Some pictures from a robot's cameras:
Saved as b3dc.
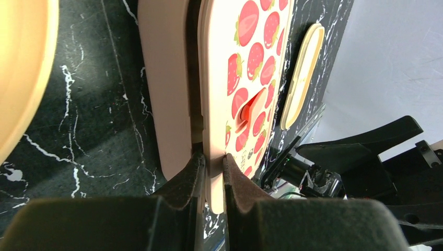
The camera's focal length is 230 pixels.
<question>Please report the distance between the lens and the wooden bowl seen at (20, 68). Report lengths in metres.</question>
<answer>0.080</answer>
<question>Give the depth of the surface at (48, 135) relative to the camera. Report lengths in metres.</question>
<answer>0.117</answer>
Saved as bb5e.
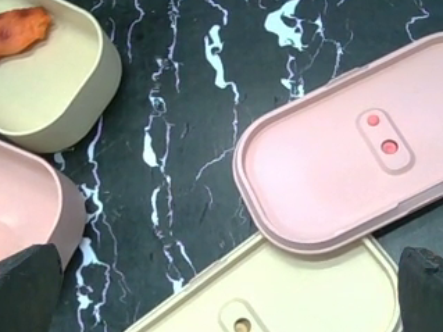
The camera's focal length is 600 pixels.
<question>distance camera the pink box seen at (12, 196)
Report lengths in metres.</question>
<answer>0.432</answer>
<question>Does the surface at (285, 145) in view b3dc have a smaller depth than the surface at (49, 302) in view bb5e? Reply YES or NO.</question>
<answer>NO</answer>
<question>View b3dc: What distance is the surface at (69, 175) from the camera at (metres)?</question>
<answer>0.135</answer>
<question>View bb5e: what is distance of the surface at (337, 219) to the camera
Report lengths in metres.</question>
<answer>0.355</answer>
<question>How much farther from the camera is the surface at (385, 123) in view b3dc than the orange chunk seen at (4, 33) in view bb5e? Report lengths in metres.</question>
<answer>0.171</answer>
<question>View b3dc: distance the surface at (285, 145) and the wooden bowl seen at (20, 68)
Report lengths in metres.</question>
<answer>0.513</answer>
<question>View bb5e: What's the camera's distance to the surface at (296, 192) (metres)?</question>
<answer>0.369</answer>
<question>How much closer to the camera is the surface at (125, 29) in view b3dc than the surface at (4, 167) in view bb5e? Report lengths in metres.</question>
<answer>0.312</answer>
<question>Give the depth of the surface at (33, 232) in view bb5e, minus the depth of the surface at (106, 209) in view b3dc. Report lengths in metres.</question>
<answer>0.385</answer>
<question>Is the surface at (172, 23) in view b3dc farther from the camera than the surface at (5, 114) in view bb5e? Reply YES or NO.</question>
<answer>NO</answer>
